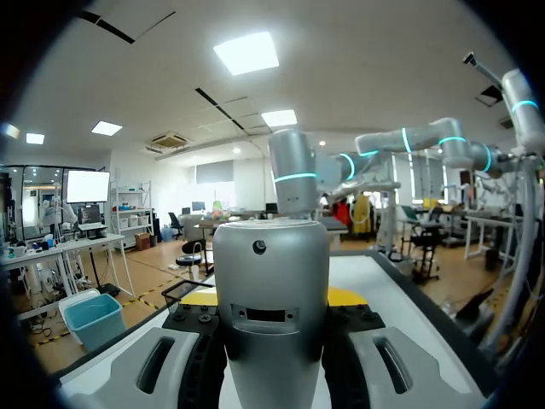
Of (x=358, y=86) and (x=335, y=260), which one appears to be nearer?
(x=335, y=260)

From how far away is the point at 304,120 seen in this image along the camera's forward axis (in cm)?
338.9

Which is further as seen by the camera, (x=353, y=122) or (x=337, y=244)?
(x=353, y=122)

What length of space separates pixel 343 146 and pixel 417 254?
11.171 feet

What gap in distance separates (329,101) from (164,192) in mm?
5016

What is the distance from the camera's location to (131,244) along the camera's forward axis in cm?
343.4

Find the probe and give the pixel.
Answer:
(271, 317)

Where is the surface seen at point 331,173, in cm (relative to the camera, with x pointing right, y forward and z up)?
(15.6, 45.9, 8.3)

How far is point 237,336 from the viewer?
0.063 metres

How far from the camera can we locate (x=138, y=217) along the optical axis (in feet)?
12.369

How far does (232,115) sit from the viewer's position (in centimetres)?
301.4

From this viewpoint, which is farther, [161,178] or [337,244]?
[161,178]

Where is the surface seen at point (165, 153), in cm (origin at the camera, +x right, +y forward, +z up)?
(-312.8, 445.1, 151.3)

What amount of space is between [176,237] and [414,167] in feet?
23.781

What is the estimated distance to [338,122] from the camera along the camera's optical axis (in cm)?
335.8

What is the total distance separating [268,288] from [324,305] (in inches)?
1.14

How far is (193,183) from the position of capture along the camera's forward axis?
5.372m

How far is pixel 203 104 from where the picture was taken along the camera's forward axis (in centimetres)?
246.0
